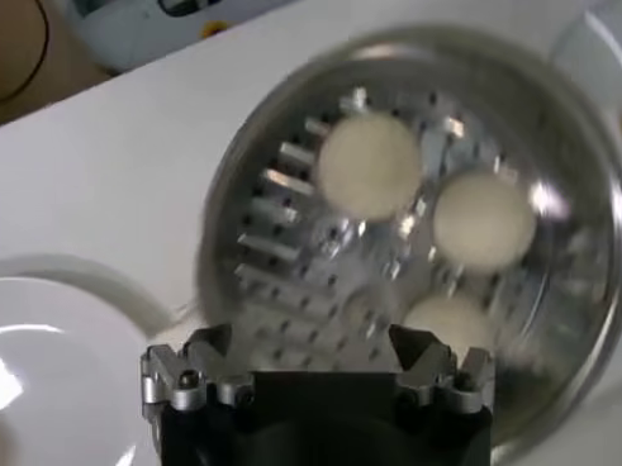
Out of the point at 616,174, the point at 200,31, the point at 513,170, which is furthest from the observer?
the point at 200,31

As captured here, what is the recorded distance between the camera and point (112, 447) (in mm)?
437

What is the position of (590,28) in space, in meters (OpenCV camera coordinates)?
(0.333, -0.243, 0.515)

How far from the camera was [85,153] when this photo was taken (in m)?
0.413

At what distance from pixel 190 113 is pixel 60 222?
0.173 metres

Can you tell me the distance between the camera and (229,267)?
0.318 meters

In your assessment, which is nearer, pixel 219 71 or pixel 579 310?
pixel 579 310

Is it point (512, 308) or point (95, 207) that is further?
point (95, 207)

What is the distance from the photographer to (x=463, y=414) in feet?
0.487

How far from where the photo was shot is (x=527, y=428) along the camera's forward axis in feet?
1.013

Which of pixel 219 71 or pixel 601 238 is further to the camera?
pixel 219 71

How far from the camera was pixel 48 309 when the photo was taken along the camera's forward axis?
40.9 cm

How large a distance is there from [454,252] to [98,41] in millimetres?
870

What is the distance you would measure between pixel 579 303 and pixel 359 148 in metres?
0.199

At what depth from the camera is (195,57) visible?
1.406 ft

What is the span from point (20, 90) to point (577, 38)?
3.637 ft

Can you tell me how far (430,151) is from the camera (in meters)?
0.339

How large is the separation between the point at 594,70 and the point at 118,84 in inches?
21.46

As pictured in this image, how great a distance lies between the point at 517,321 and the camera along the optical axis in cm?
35.0

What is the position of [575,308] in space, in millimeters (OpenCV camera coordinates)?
(196, 56, 318)

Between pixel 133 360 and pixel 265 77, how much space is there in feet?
1.075

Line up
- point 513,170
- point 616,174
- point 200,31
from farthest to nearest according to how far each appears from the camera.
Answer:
point 200,31
point 513,170
point 616,174

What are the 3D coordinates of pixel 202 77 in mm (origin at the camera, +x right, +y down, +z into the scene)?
(-113, -160, 431)
